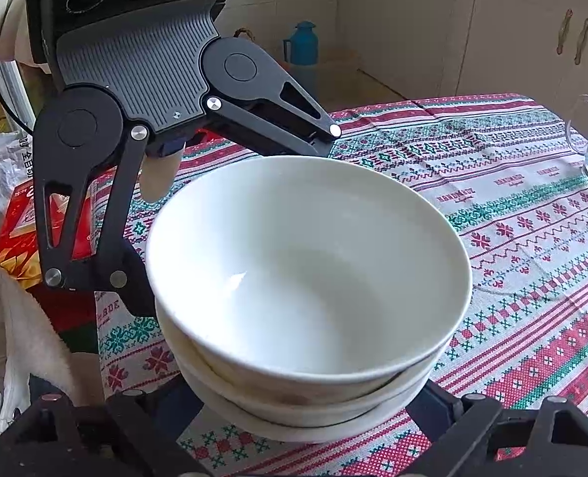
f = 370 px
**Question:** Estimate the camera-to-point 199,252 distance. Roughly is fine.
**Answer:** Roughly 0.13 m

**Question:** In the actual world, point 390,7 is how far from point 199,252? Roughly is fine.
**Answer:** Roughly 1.58 m

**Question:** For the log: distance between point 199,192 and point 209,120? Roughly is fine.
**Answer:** Roughly 0.06 m

